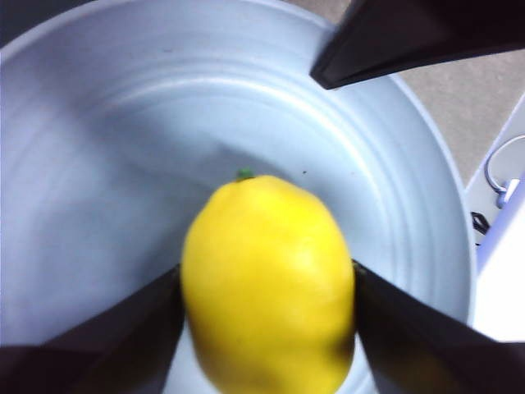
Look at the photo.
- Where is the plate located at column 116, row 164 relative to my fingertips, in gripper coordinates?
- left by 6.7 centimeters; up by 2.8 centimeters; forward by 4.3 centimeters
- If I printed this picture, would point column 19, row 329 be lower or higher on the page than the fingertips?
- lower
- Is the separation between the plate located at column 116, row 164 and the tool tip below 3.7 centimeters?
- nope
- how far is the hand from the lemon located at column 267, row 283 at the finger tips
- roughly 3.1 centimeters
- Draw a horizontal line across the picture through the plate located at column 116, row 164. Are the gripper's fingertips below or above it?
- below
